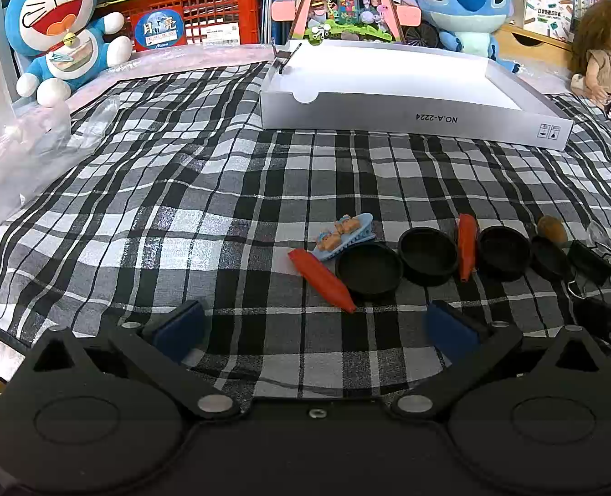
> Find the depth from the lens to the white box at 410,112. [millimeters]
251 millimeters
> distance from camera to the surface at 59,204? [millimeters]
210 millimeters
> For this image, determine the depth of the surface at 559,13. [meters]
0.392 meters
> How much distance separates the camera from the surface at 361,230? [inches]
6.9 inches
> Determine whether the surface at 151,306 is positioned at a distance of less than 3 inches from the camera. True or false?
False
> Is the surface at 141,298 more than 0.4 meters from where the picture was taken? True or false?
False
